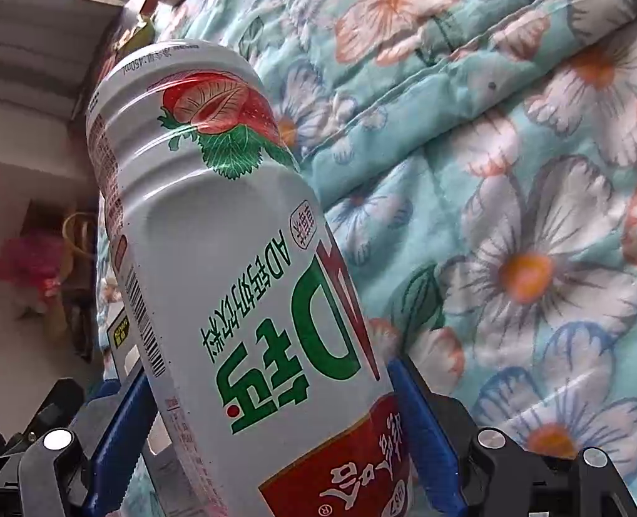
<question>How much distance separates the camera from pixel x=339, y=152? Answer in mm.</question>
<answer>150</answer>
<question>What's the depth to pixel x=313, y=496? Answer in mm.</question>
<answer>66</answer>
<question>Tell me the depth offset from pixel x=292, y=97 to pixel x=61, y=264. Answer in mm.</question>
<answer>953</answer>
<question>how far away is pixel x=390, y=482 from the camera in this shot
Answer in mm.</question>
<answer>71</answer>
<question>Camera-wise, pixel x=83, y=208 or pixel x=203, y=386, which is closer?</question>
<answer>pixel x=203, y=386</answer>
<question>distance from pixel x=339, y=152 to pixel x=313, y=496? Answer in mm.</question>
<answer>123</answer>
